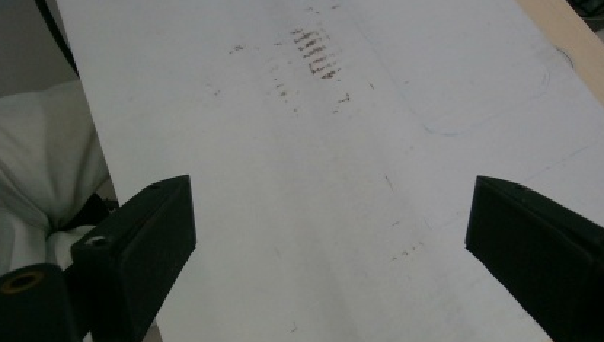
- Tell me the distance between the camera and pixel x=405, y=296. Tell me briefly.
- Roughly 10.9 inches from the viewpoint.
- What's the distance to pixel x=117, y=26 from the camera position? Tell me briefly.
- 13.6 inches or so.
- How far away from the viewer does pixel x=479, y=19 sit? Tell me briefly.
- Looks like 14.9 inches.
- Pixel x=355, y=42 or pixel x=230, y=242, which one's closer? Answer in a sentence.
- Pixel x=230, y=242 sits closer.
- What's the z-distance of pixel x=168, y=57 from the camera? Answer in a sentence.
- Its depth is about 13.3 inches.
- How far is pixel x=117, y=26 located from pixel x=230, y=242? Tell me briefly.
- Approximately 10.7 inches.
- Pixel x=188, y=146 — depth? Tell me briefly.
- 12.1 inches from the camera.
